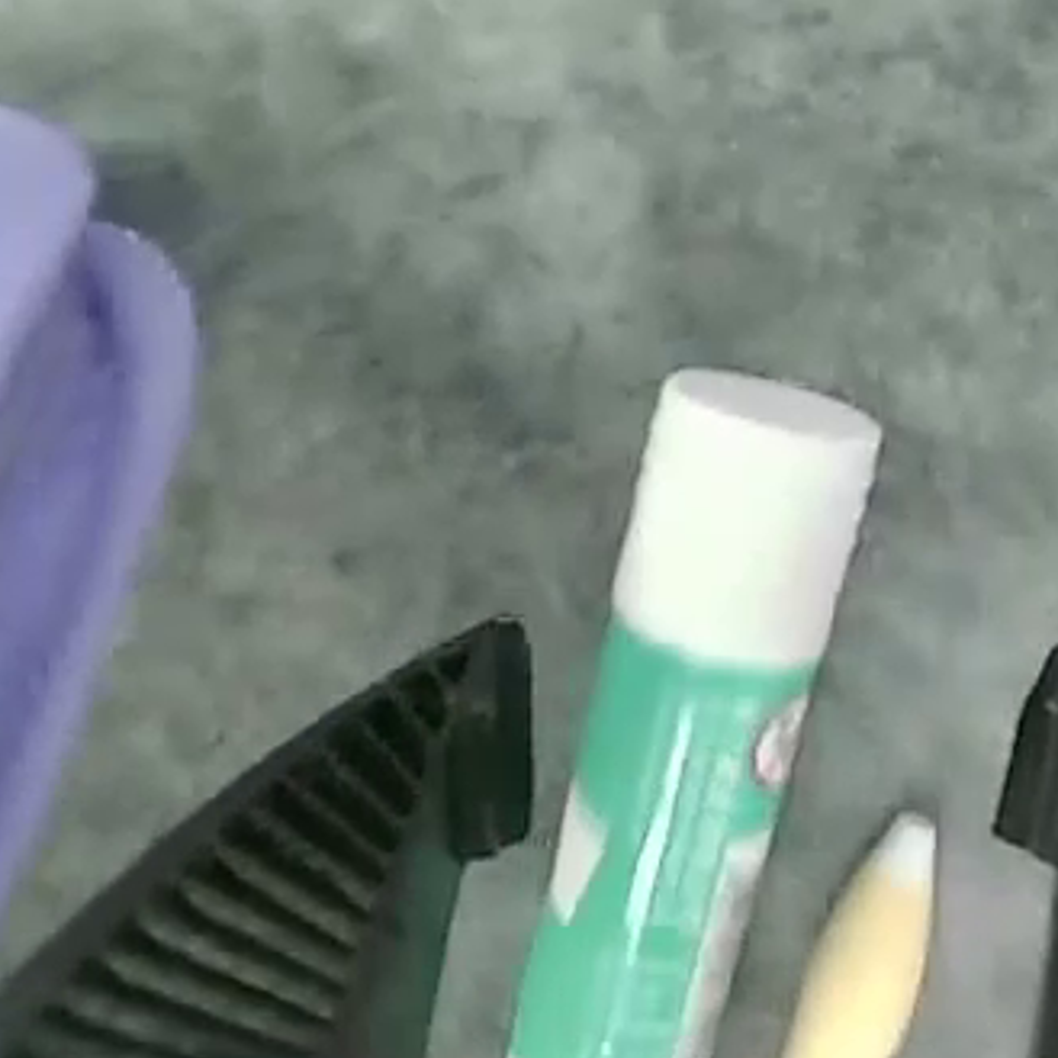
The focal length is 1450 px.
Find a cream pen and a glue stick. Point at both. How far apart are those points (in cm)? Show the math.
Cream pen: at (837, 1037), depth ≈ 14.0 cm
Glue stick: at (696, 795), depth ≈ 12.6 cm
Difference in the image plane ≈ 3.0 cm
Depth difference = 14.0 − 12.6 = 1.4 cm
Distance = √(difference in the image plane² + depth difference²) = √(3.0² + 1.4²) = 3.3 cm
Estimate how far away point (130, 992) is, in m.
0.086
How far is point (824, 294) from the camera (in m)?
0.133
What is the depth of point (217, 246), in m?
0.137
